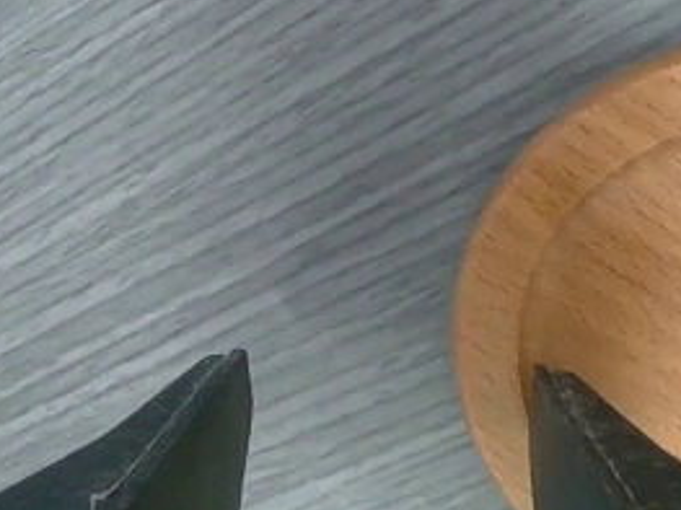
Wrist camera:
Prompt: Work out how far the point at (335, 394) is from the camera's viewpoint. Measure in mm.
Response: 167 millimetres

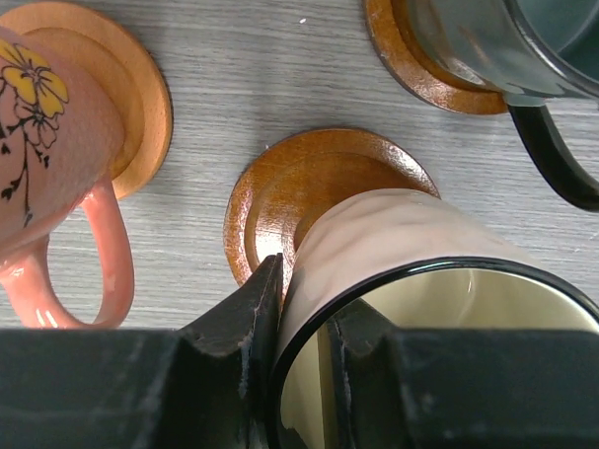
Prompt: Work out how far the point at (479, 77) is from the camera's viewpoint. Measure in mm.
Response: 127 millimetres

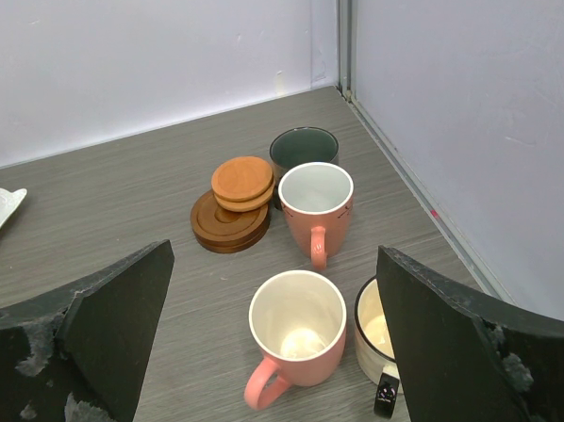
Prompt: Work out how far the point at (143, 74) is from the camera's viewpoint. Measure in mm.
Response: 668 millimetres

